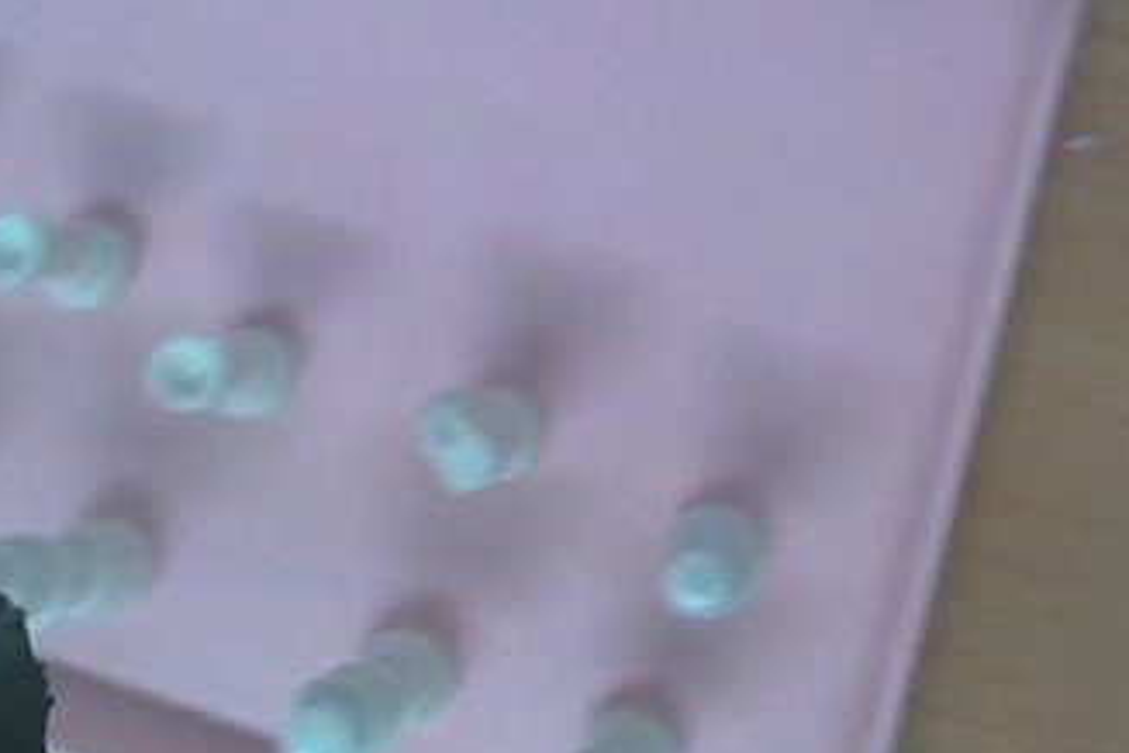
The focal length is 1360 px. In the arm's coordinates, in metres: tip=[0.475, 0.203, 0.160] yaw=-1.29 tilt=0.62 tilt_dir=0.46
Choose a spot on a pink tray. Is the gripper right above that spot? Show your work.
Pink tray: pixel (567, 15)
Spot straight below the gripper: (703, 561)
Offset right in the image ≈ -0.028 m
Offset up in the image ≈ 0.095 m
Image right, in the arm's axes = (cos(yaw), sin(yaw)) = (cos(-1.29), sin(-1.29)) = (0.277, -0.961)
Image up, in the arm's axes = (-sin(yaw), cos(yaw)) = (0.961, 0.277)
Move = offset right × image right + offset up × image up = -0.028 × (0.277, -0.961) + 0.095 × (0.961, 0.277) = (0.084, 0.053) m
New position = tip + move = (0.475, 0.203) + (0.084, 0.053) = (0.559, 0.256) m
Length of the move = √(0.084² + 0.053²) = 0.099 m
Lined up (within 0.02 m)? 0.099 ≥ 0.02, so no
